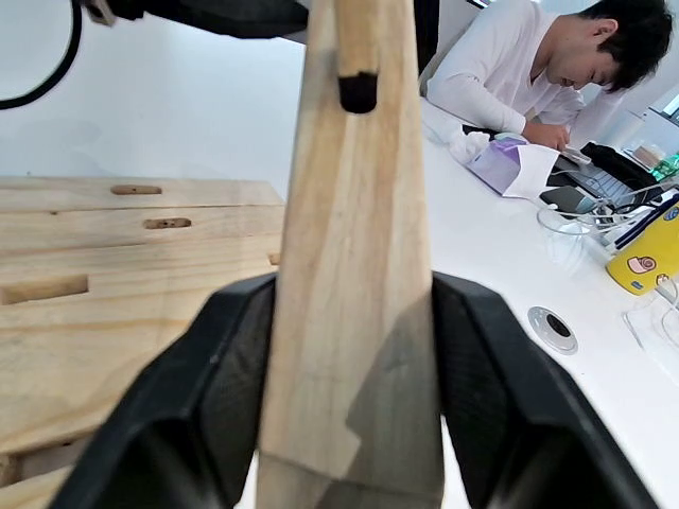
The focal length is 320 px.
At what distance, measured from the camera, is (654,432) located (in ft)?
0.961

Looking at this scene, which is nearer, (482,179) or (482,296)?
(482,296)

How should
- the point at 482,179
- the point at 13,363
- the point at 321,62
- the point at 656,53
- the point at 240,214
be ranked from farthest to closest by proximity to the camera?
the point at 656,53
the point at 482,179
the point at 240,214
the point at 13,363
the point at 321,62

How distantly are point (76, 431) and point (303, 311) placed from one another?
0.406 feet

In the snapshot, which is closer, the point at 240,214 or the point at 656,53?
the point at 240,214

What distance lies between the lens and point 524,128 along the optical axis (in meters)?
0.872

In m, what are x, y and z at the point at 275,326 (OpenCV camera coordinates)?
(-0.017, 0.014, 0.080)

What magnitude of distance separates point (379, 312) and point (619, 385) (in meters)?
0.376

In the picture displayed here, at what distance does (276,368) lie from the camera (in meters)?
0.077

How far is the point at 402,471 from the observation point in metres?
0.069

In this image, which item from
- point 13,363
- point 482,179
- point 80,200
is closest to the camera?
point 13,363

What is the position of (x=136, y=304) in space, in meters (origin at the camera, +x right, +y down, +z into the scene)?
(-0.113, 0.019, 0.175)

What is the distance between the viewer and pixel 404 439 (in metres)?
0.071

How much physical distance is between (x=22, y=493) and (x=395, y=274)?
0.155 metres

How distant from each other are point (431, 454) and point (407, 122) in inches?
3.50

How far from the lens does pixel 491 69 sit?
83.1 centimetres

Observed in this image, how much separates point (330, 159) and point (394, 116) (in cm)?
2.4

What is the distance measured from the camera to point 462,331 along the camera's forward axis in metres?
0.068

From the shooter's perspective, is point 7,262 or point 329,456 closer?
point 329,456

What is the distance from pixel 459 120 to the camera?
824mm

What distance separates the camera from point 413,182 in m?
0.092

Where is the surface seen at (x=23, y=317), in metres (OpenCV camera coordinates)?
(-0.150, 0.023, 0.150)

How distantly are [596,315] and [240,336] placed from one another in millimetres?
479
